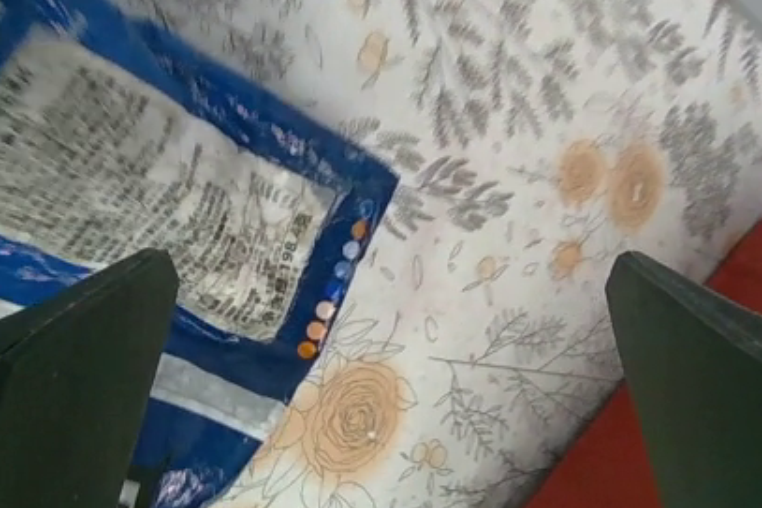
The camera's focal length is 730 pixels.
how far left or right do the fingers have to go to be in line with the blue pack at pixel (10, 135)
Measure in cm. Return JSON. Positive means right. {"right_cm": -8.4}
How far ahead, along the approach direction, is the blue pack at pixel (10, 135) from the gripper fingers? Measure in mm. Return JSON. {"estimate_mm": 28}
